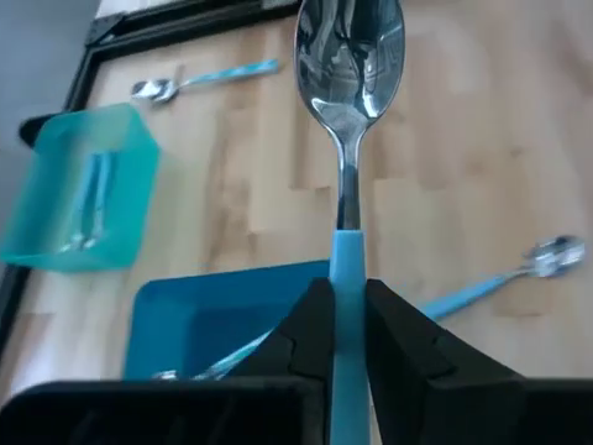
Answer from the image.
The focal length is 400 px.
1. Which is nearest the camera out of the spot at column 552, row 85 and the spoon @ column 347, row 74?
The spoon @ column 347, row 74 is closer.
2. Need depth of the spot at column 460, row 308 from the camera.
Close to 32.4 centimeters.
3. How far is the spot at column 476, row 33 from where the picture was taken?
Maybe 44.6 centimeters.
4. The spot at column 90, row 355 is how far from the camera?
That's 40.4 centimeters.
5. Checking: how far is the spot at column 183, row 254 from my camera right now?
Approximately 42.7 centimeters.
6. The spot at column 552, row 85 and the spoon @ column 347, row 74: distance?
38.8 centimeters or so.
